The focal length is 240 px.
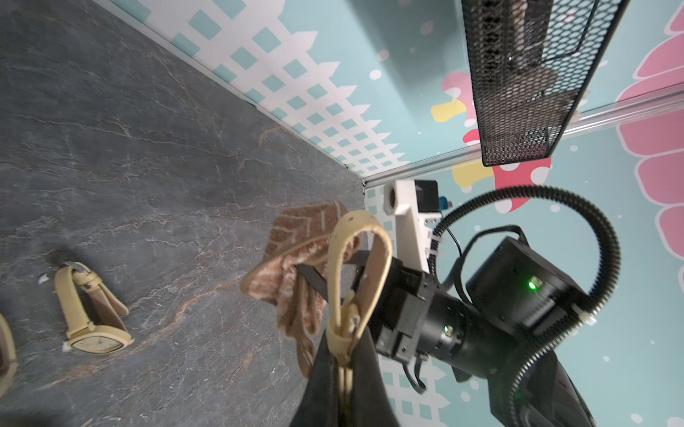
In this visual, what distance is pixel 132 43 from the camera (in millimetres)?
272

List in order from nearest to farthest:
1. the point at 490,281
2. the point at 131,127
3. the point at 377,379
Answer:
1. the point at 377,379
2. the point at 490,281
3. the point at 131,127

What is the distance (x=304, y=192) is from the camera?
502 millimetres

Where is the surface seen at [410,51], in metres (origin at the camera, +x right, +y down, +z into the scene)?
(0.106, -0.238, 0.387)

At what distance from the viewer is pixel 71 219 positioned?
8.23 inches

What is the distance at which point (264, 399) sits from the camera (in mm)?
336

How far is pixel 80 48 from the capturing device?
0.233 metres

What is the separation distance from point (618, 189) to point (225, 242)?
80.5cm

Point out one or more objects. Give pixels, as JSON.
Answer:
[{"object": "looped strap", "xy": [338, 281]}]

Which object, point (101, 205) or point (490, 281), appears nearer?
point (490, 281)

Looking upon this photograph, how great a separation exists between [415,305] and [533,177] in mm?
634

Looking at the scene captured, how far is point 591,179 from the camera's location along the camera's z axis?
55.6 cm

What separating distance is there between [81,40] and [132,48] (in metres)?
0.044

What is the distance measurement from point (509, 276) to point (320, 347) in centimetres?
18.2

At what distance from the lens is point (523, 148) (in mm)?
327

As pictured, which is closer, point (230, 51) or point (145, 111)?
point (145, 111)

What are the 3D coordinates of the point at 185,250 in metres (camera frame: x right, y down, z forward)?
(-0.190, 0.048, 0.282)

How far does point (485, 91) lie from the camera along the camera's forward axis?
22.6 centimetres
